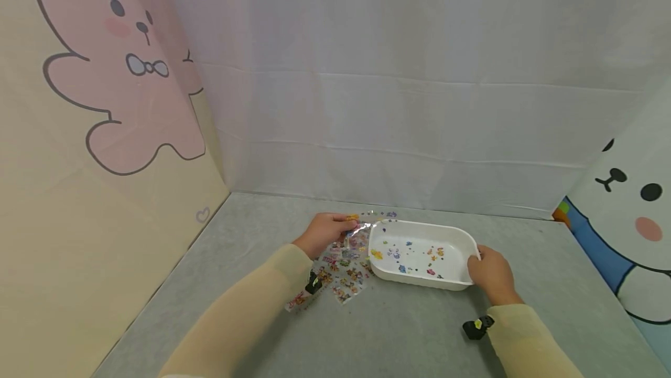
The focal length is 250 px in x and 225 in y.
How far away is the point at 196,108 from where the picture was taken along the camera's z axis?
2.184 feet

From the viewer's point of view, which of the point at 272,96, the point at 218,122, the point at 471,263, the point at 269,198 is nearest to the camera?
the point at 471,263

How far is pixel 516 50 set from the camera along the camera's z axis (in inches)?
18.02

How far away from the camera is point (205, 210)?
0.713 m

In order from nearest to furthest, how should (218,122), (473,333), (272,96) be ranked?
(473,333)
(272,96)
(218,122)

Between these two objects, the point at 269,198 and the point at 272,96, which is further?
the point at 269,198

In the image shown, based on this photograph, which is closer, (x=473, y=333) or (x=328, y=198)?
(x=473, y=333)

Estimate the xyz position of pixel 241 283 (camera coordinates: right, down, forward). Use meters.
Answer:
(-0.148, 0.162, 0.387)

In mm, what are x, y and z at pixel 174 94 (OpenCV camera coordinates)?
(-364, -235, 561)

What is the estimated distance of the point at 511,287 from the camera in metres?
0.465

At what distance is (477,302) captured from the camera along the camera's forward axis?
530 mm

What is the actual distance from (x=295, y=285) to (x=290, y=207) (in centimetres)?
36.7

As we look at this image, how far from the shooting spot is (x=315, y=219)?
51.7 cm

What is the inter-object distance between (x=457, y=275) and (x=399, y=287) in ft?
0.461

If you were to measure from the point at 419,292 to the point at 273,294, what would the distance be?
0.330 m

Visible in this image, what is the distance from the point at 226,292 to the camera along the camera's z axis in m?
0.375

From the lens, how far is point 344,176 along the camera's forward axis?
0.707 metres

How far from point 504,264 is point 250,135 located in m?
0.676

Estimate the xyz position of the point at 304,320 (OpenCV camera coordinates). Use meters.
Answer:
(-0.067, 0.300, 0.513)

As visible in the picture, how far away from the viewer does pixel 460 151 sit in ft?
1.932

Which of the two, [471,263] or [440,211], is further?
[440,211]

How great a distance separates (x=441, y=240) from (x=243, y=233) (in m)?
0.533

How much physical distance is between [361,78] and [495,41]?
9.77 inches
